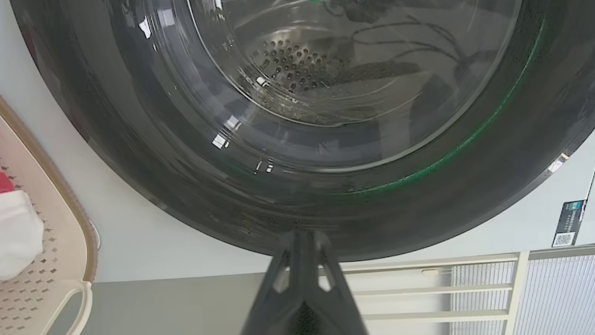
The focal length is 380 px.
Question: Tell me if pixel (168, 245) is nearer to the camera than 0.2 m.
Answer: No.

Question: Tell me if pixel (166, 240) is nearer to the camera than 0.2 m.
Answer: No.

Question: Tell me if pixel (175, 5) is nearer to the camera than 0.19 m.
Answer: No.

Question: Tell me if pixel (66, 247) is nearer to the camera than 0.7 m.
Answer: Yes.

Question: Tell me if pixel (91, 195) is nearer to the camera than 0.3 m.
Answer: No.

